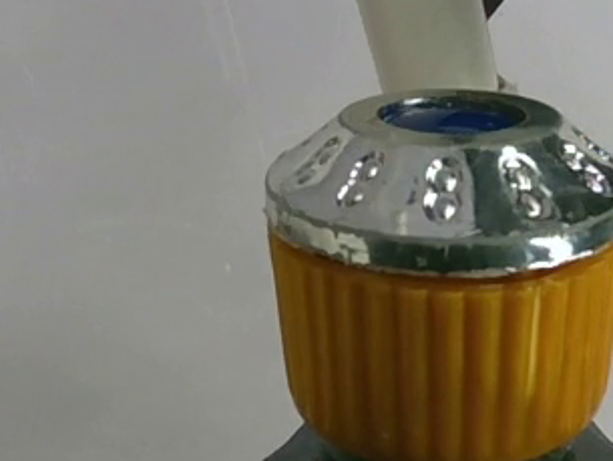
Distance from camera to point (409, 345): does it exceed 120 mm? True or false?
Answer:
false
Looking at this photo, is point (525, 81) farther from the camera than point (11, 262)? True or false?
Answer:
false
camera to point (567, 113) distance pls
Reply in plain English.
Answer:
Around 507 mm.
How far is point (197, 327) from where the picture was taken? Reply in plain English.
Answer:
Maybe 570 mm.
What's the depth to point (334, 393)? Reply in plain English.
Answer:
About 90 mm.
